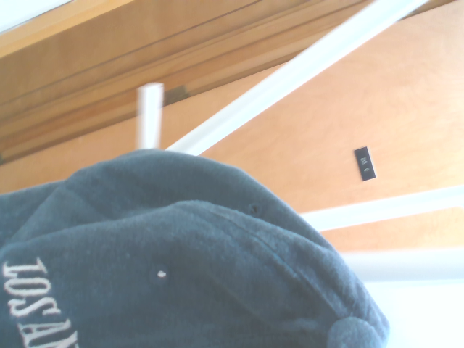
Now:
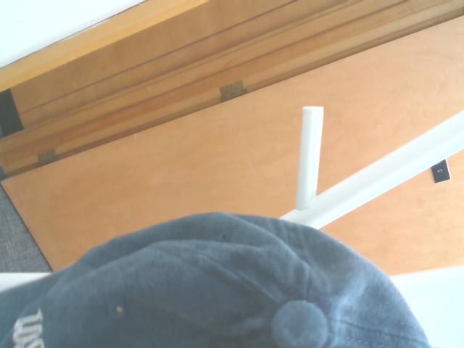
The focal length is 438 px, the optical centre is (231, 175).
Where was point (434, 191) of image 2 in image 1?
[362, 189]
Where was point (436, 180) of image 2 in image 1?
[363, 179]
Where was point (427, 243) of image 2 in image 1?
[359, 238]
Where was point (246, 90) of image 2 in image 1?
[188, 95]
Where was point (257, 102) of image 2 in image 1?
[199, 106]
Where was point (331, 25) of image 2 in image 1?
[265, 35]
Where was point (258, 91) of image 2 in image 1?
[199, 95]
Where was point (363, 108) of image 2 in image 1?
[296, 112]
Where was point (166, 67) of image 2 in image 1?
[112, 72]
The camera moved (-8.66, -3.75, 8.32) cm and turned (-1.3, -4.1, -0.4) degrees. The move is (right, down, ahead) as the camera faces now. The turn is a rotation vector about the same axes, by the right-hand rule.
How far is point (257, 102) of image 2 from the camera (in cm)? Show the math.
Match in image 1: (199, 106)
Lens distortion: small
Corrected for the turn = (199, 106) rotated by (1.3, 4.1, 0.4) degrees = (231, 96)
Shift in x = 231 - 257 = -26 px
Pixels from centre = 231 - 231 = 0 px
Depth = (focal length × move right - pixels from centre × move ahead) / shift = (438 × (-8.66) - 0 × 8.32) / (-26) = (-3793.08 - 0) / (-26) = -3793.08 / (-26) = 145.9 cm
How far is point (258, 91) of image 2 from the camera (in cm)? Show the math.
Match in image 1: (199, 95)
Lens distortion: small
Corrected for the turn = (199, 95) rotated by (1.3, 4.1, 0.4) degrees = (231, 85)
Shift in x = 231 - 258 = -27 px
Pixels from centre = 231 - 231 = 0 px
Depth = (focal length × move right - pixels from centre × move ahead) / shift = (438 × (-8.66) - 0 × 8.32) / (-27) = (-3793.08 - 0) / (-27) = -3793.08 / (-27) = 140.5 cm
